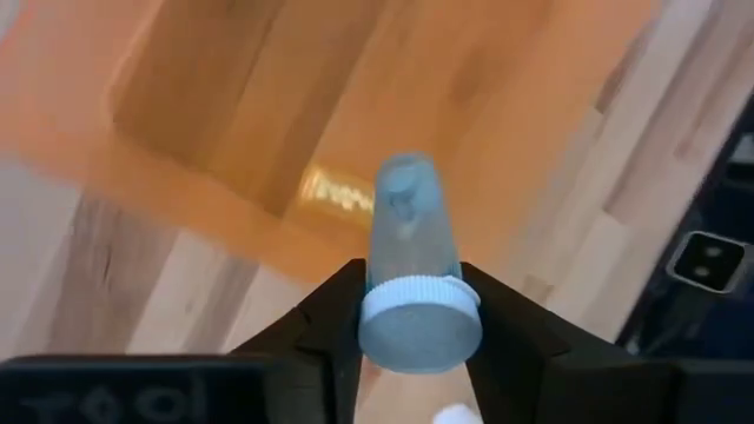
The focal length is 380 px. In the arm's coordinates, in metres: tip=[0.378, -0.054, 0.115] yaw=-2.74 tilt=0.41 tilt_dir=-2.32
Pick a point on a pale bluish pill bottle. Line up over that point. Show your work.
Pale bluish pill bottle: pixel (409, 240)
Where the gripper would land: (323, 214)
Gap right in the image ≈ -0.008 m (as if seen from straight overhead; perspective puts the point's pixel right of the landing spot)
Gap up in the image ≈ 0.017 m (as if seen from straight overhead; perspective puts the point's pixel below the landing spot)
Image right, in the arm's axes = (cos(yaw), sin(yaw)) = (cos(-2.74), sin(-2.74)) = (-0.920, -0.391)
Image up, in the arm's axes = (-sin(yaw), cos(yaw)) = (0.391, -0.920)
Move = gap right × image right + gap up × image up = -0.008 × (-0.920, -0.391) + 0.017 × (0.391, -0.920) = (0.014, -0.013) m
Target = tip + move = (0.378, -0.054) + (0.014, -0.013) = (0.392, -0.067) m
Length of the move = √(0.014² + (-0.013)²) = 0.019 m
Already lined up (within 0.02 m)? 0.019 < 0.02, so yes
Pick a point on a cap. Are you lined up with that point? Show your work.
Cap: pixel (421, 320)
Where the gripper would land: (323, 214)
Gap right in the image ≈ -0.014 m (as if seen from straight overhead; perspective puts the point's pixel right of the landing spot)
Gap up in the image ≈ 0.004 m
Image right, in the arm's axes = (cos(yaw), sin(yaw)) = (cos(-2.74), sin(-2.74)) = (-0.920, -0.391)
Image up, in the arm's axes = (-sin(yaw), cos(yaw)) = (0.391, -0.920)
Move = gap right × image right + gap up × image up = -0.014 × (-0.920, -0.391) + 0.004 × (0.391, -0.920) = (0.014, 0.002) m
Target = tip + move = (0.378, -0.054) + (0.014, 0.002) = (0.392, -0.052) m
Length of the move = √(0.014² + 0.002²) = 0.014 m
Lined up (within 0.02 m)? 0.014 < 0.02, so yes
